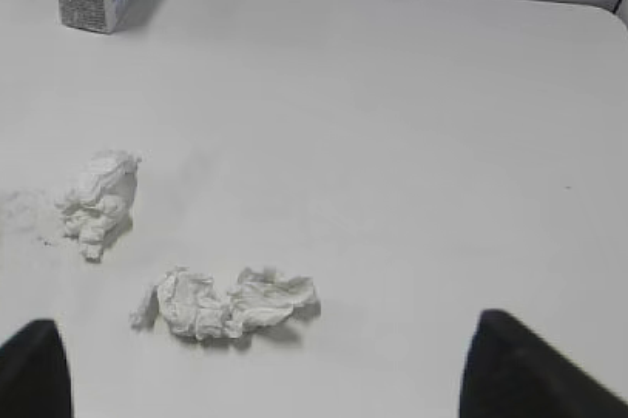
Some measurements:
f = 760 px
The white tissue wad near [264, 298]: how far in front of the fingers, along the direction the hand points?
[A] 10.1 inches
[B] 5.3 inches

A

